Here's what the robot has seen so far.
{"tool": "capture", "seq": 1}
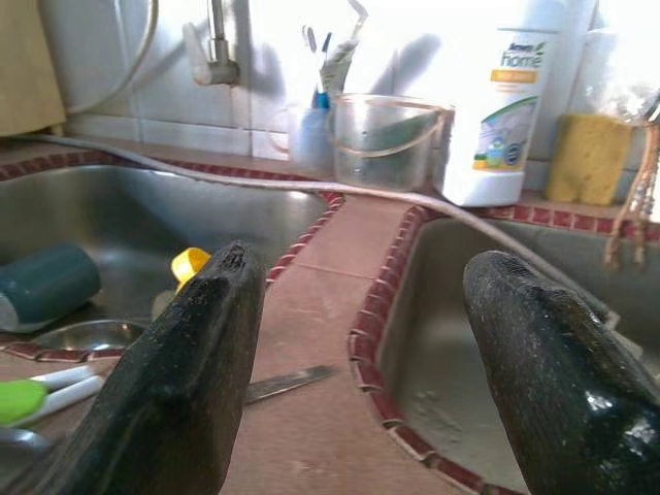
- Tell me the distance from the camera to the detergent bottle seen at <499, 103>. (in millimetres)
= 376
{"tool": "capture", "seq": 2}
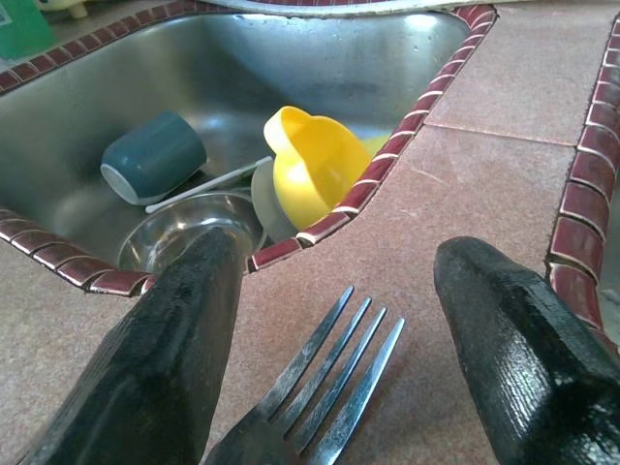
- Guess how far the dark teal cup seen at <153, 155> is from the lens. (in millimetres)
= 416
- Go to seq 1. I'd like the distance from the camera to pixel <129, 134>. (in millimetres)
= 638
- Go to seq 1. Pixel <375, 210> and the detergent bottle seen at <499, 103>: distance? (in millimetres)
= 148
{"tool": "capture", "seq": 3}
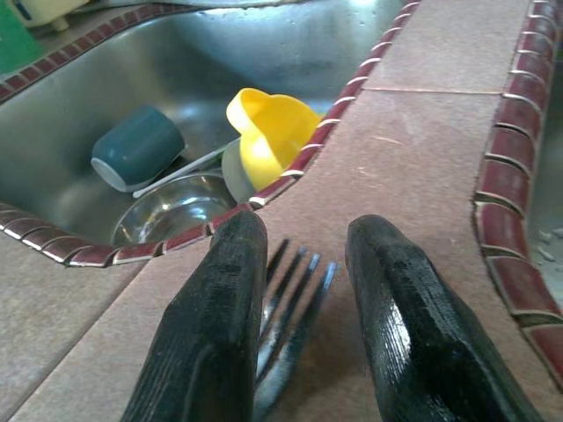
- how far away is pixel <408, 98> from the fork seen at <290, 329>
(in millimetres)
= 117
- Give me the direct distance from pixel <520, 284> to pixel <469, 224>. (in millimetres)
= 22
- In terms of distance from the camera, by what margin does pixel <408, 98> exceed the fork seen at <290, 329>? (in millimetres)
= 61
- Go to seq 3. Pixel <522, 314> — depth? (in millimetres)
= 85
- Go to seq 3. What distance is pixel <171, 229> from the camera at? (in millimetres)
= 385
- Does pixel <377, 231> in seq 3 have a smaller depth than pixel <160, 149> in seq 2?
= Yes
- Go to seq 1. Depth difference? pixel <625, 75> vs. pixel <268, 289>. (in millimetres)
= 90
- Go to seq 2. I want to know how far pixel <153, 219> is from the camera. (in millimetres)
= 385
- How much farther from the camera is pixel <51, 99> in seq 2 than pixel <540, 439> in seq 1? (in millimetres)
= 339
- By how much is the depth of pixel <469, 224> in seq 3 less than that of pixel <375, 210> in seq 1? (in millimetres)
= 301
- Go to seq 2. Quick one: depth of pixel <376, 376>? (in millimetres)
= 99
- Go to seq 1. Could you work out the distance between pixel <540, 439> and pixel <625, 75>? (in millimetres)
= 409
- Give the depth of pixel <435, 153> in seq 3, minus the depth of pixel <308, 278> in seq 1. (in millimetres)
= -152
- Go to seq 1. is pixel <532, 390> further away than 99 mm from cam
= No
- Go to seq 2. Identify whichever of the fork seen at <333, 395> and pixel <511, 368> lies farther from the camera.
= fork seen at <333, 395>
